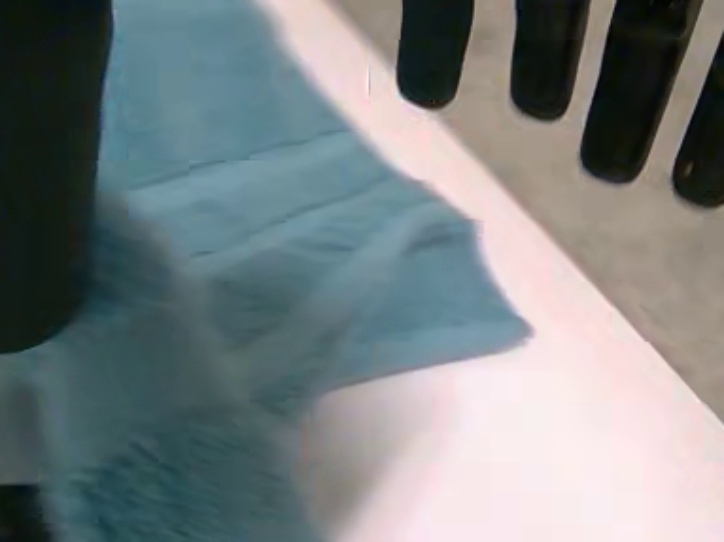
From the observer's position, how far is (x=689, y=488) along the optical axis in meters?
0.454

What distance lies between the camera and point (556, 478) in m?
0.338

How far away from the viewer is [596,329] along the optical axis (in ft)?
1.852

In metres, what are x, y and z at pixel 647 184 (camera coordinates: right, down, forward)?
(0.241, -0.074, 0.614)

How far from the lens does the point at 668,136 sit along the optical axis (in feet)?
1.968

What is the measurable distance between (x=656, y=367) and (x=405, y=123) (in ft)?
0.954

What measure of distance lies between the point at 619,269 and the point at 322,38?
0.316m

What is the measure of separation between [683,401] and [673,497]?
18.6 centimetres

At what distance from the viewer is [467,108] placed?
657mm

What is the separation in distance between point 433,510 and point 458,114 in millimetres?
464

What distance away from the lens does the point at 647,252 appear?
0.626m

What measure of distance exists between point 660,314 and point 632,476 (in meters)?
0.270

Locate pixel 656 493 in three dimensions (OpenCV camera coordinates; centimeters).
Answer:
(16.9, 12.8, 40.9)

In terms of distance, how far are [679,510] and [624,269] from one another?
266 millimetres

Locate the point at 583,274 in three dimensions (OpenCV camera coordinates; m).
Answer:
(0.194, 0.003, 0.640)

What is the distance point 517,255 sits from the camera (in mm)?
566

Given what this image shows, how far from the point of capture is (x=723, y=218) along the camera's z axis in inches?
23.51

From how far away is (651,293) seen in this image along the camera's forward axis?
63.4 centimetres
